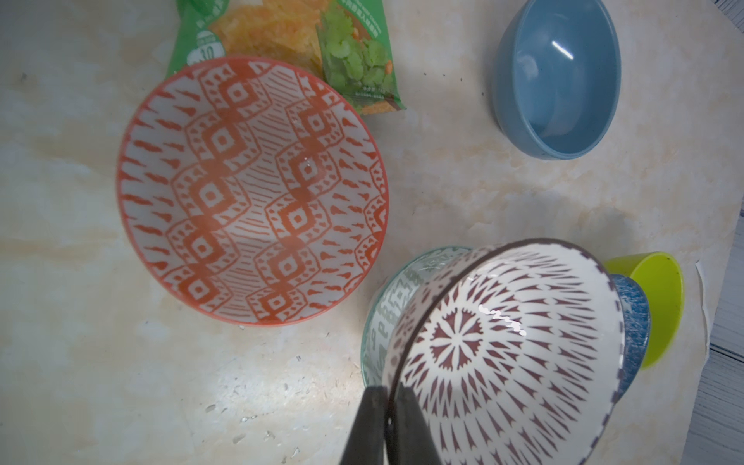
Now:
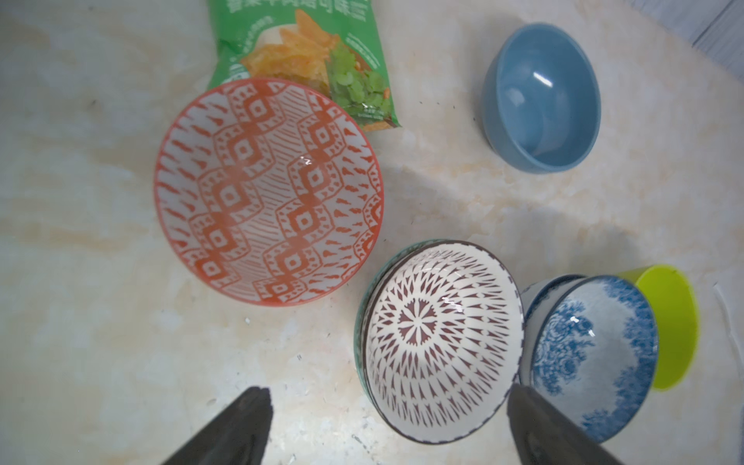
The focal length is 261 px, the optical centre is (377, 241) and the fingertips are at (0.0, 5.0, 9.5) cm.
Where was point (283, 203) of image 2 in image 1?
[273, 199]
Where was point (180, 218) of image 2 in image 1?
[155, 233]
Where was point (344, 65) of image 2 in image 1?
[339, 32]
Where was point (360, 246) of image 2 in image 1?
[363, 253]
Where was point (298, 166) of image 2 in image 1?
[288, 157]
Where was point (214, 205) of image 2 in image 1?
[194, 208]
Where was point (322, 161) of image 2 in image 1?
[316, 151]
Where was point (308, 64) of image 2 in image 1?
[296, 32]
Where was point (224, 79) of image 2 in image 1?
[192, 50]
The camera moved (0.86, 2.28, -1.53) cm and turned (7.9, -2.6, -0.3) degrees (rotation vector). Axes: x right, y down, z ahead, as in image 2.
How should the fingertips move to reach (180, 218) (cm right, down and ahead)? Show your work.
Match in image 1: (155, 233)
Lens distortion: small
Without the rotation = (155, 233) rotated by (-7.9, 2.6, 0.3) degrees = (174, 268)
Disparity in y = 268 - 218 = 50 px
Pixels from centre = 268 - 241 = 27 px
Depth = (focal length * move down - pixels from centre * move ahead) / disparity = (261 * 2.28 - 27 * (-1.53)) / 50 = (595.08 - (-41.31)) / 50 = 636.39 / 50 = 12.7 cm
Right of the camera = (x - centre x) * depth / focal length = (180 - 377) * 12.7 / 261 = -9.6 cm
Down from the camera = (y - centre y) * depth / focal length = (218 - 241) * 12.7 / 261 = -1.1 cm
From the fingertips = (right, down, depth) - fingertips = (-9.6, -1.1, 12.7) - (0.0, 5.0, 9.5) = (-9.6, -6.1, 3.2) cm
Between the fingers? no
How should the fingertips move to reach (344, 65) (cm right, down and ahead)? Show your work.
Match in image 1: (339, 32)
Lens distortion: small
Without the rotation = (339, 32) rotated by (-7.9, 2.6, 0.3) degrees = (355, 86)
Disparity in y = 86 - 65 = 21 px
Pixels from centre = 86 - 241 = -155 px
Depth = (focal length * move down - pixels from centre * move ahead) / disparity = (261 * 2.28 - (-155) * (-1.53)) / 21 = (595.08 - 237.15) / 21 = 357.93 / 21 = 17.0 cm
Right of the camera ≈ -2.2 cm
Down from the camera ≈ -10.8 cm
From the fingertips = (right, down, depth) - fingertips = (-2.2, -10.8, 17.0) - (0.0, 5.0, 9.5) = (-2.2, -15.8, 7.5) cm
Between the fingers? no
